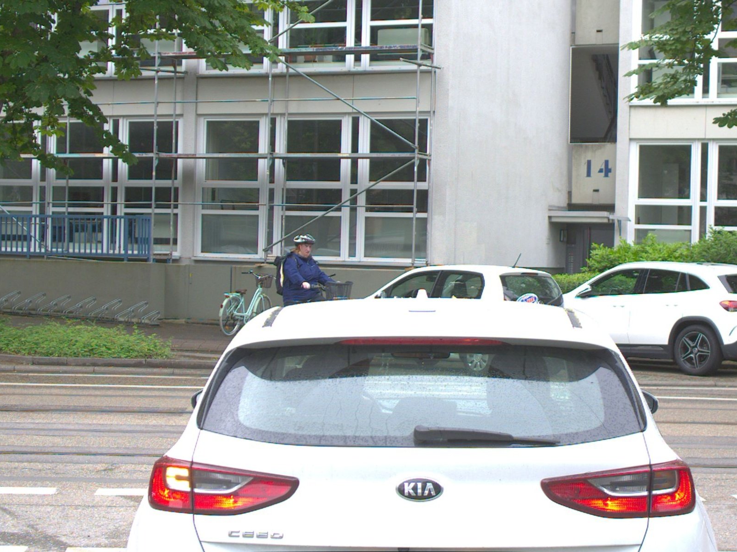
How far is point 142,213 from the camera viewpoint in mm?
33167

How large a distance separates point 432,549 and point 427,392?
1.52 ft

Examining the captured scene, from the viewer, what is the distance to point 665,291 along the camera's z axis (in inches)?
891

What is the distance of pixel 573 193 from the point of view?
36573mm

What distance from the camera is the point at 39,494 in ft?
33.8

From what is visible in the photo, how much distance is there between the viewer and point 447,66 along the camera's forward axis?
2993cm

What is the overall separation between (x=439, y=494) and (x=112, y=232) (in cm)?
2774

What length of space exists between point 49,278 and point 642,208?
1331 centimetres

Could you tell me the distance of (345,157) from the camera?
30.8 meters

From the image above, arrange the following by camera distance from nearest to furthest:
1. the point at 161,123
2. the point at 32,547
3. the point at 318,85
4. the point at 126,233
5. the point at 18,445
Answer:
the point at 32,547 < the point at 18,445 < the point at 318,85 < the point at 126,233 < the point at 161,123

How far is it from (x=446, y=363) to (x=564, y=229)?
3174cm

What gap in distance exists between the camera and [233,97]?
32.0 m

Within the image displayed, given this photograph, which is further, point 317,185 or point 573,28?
point 573,28

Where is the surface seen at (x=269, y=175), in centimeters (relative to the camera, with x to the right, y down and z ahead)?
(-219, -219, 3474)

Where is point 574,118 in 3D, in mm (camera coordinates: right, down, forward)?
(4758, -3610, 36471)

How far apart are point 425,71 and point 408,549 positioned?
26.5 m

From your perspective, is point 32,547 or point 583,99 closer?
point 32,547

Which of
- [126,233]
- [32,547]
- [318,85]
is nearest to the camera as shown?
[32,547]

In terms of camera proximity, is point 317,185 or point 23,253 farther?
point 23,253

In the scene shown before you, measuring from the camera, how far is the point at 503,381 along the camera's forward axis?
4558mm

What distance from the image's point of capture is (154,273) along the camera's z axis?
3090 centimetres

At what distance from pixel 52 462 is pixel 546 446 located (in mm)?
7846

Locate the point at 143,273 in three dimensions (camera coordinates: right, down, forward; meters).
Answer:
(-4.42, -0.04, 30.97)
